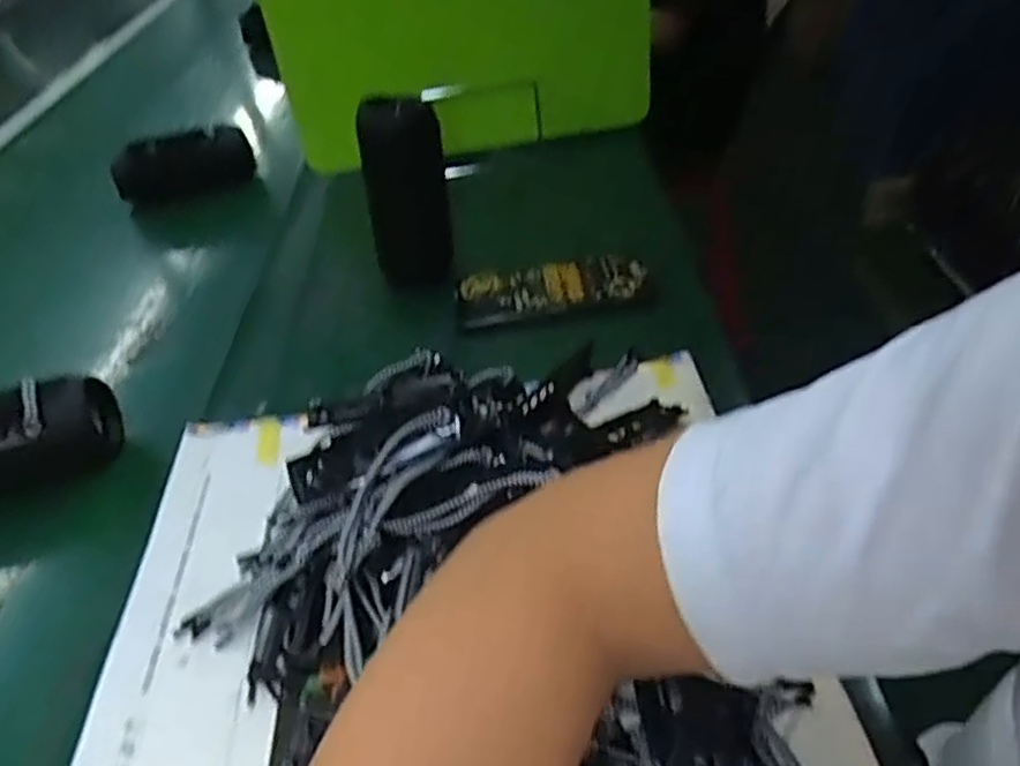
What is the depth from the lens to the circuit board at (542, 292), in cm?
63.5
